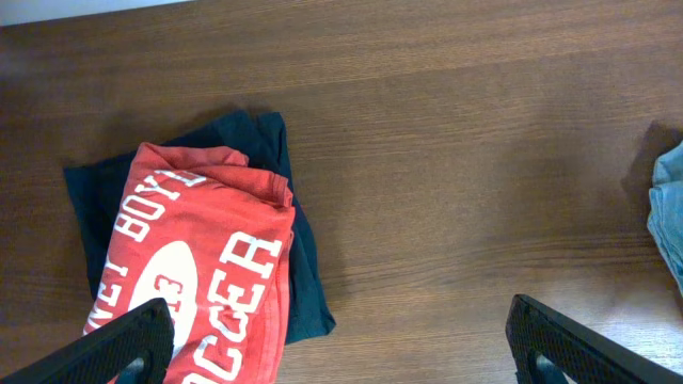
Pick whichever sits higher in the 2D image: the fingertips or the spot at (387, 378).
the fingertips
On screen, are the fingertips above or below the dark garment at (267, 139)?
below
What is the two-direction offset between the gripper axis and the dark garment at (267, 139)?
9.4 cm to the left and 5.8 cm down
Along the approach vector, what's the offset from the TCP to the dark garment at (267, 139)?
34.5 cm
